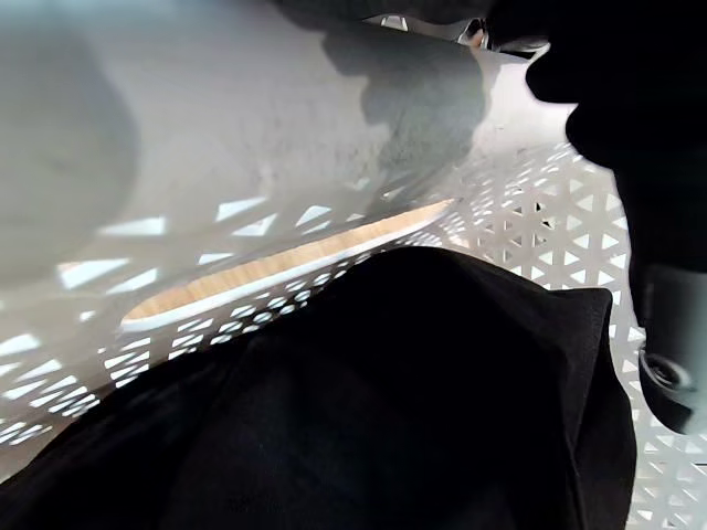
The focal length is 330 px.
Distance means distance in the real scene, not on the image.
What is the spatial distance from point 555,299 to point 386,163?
88 mm

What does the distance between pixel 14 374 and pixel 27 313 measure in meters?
0.02

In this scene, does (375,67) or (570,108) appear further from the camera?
(570,108)

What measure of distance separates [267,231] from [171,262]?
17 millimetres

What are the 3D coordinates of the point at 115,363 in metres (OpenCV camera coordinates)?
(-0.068, 0.025, 0.092)

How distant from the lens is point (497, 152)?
0.320 feet

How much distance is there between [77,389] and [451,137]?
12.0 centimetres

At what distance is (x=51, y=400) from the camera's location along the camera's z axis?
0.295ft

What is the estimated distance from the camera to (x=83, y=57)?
0.110ft

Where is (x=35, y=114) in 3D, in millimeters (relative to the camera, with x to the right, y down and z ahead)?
(-32, -16, 33)

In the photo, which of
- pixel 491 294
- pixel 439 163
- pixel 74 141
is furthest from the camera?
pixel 491 294

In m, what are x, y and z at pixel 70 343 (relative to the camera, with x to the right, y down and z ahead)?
(-0.055, 0.013, 0.062)

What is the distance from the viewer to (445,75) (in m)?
0.07

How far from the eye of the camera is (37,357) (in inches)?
2.35

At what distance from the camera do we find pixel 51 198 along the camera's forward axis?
36 mm

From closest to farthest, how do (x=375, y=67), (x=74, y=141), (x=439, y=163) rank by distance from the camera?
1. (x=74, y=141)
2. (x=375, y=67)
3. (x=439, y=163)

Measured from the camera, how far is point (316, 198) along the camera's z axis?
0.06 metres

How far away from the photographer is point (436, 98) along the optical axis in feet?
0.22

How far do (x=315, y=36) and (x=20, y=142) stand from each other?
0.04 m

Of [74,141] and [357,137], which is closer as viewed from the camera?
[74,141]

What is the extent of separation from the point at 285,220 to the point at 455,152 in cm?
4.6

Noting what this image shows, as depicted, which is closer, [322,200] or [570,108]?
[322,200]

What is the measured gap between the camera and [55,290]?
47 millimetres
